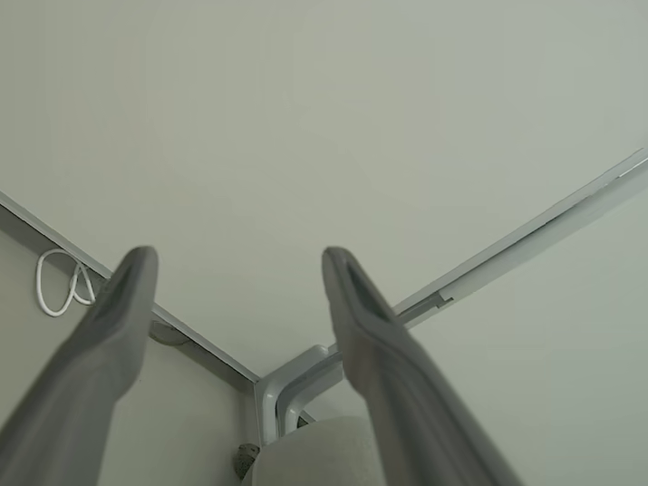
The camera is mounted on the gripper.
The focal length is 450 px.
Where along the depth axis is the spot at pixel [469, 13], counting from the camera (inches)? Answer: 24.7
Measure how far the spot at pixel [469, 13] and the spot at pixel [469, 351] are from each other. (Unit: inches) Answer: 26.6
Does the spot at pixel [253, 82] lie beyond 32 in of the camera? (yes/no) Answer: no
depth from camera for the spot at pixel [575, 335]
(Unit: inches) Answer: 40.1
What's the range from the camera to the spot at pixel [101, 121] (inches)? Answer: 24.3
